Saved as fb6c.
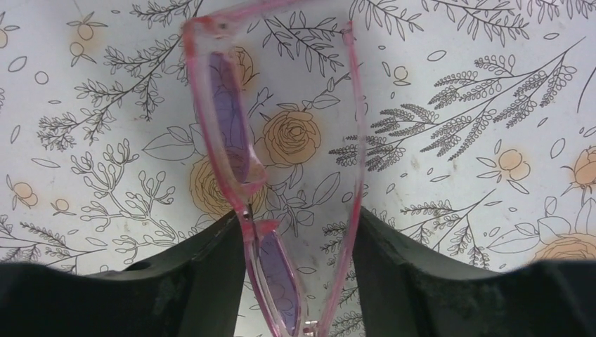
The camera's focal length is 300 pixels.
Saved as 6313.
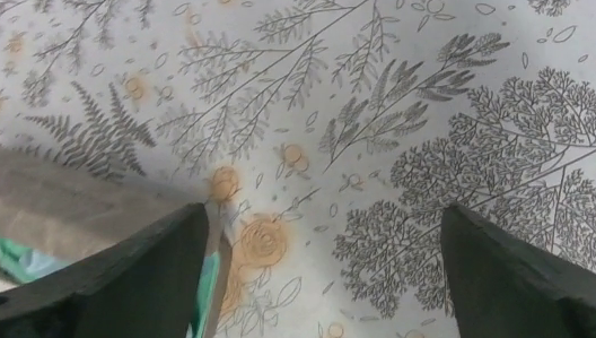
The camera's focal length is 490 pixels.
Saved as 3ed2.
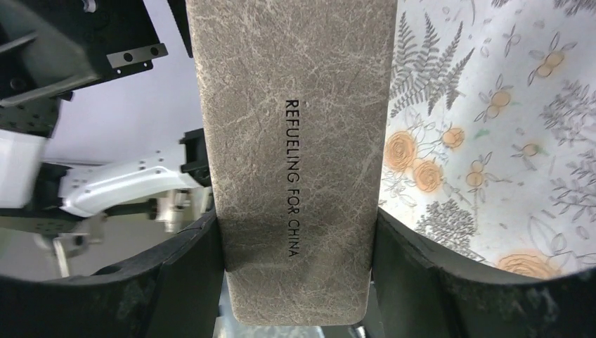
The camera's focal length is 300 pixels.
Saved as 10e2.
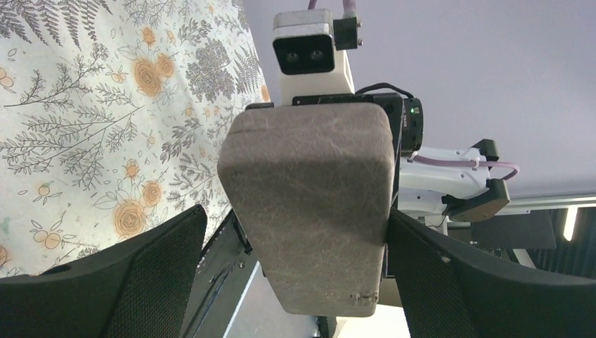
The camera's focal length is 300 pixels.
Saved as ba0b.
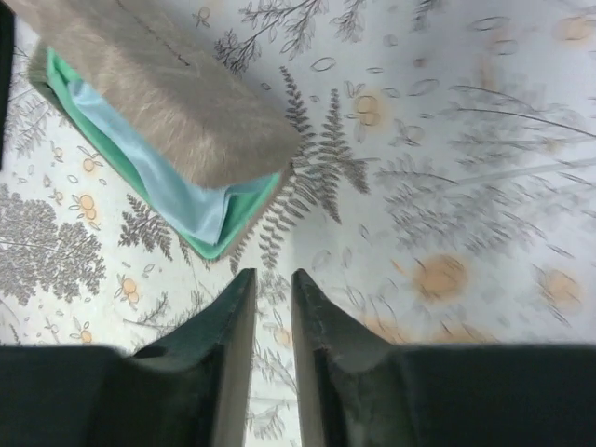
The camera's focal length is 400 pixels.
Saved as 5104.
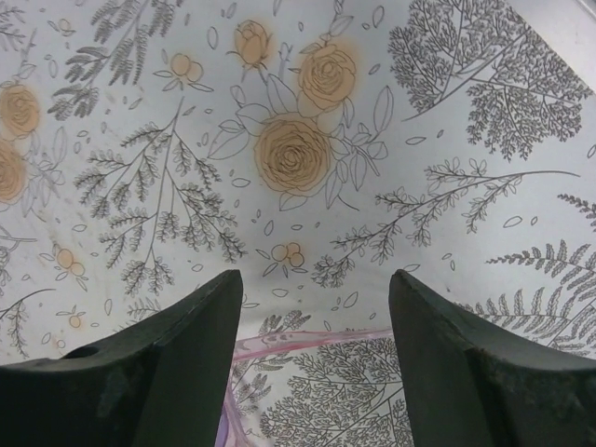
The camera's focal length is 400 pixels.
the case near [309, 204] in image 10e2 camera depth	4.6 in.
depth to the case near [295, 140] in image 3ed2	4.2 in.
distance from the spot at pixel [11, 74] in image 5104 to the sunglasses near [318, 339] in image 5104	8.8 in.
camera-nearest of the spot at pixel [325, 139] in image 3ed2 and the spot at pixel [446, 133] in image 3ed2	The spot at pixel [325, 139] in image 3ed2.
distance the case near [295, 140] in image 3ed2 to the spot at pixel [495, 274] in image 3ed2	2.7 in.
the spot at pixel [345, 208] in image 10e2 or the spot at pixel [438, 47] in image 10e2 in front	The spot at pixel [345, 208] in image 10e2.
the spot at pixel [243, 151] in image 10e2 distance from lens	4.2 in.
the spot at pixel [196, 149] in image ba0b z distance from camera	4.7 in.
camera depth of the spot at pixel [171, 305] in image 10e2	4.2 in.
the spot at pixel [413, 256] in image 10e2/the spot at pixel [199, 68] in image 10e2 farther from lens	The spot at pixel [199, 68] in image 10e2.
